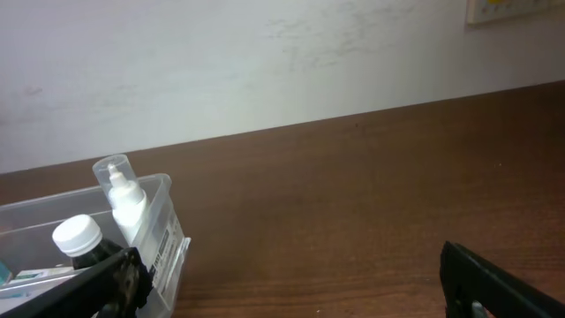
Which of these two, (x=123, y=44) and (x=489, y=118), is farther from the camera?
(x=123, y=44)

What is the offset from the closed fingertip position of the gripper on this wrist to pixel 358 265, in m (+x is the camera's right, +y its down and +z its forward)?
(0.080, 0.074, 0.196)

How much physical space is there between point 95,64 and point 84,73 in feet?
0.116

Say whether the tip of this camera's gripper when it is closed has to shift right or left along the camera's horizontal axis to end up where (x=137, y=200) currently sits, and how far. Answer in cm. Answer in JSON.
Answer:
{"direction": "left", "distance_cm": 13.3}

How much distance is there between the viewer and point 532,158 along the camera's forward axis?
0.382 m

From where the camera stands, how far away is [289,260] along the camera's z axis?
0.314 m

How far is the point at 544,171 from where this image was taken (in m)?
0.356

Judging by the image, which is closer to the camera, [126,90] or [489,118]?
[489,118]

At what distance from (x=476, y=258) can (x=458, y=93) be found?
626 mm

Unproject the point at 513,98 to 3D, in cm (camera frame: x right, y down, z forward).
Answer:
(44.7, -11.4, 54.3)

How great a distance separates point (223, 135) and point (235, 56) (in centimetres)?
17.5

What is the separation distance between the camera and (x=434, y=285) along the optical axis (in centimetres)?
25.8

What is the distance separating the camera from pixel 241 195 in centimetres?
43.5

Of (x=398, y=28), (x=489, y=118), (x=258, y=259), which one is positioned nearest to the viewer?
(x=258, y=259)

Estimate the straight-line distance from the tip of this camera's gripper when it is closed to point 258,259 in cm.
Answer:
24.3

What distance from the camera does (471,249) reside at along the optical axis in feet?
0.923

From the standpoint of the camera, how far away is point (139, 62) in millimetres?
575

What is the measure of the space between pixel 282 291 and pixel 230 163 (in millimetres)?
289

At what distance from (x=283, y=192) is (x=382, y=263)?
6.91 inches

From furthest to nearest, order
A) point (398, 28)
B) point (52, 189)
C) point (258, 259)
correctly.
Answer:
point (52, 189)
point (398, 28)
point (258, 259)

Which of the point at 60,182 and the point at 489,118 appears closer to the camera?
the point at 489,118

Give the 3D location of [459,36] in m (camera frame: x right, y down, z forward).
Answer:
(0.342, -0.231, 0.541)

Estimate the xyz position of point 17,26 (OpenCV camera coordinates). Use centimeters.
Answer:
(-50.3, -25.1, 54.5)

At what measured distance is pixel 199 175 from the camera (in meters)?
0.513

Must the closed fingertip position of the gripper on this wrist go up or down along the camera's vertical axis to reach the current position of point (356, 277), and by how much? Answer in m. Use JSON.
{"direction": "down", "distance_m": 0.082}

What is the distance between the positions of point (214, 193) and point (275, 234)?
0.486 feet

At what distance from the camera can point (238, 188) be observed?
454 mm
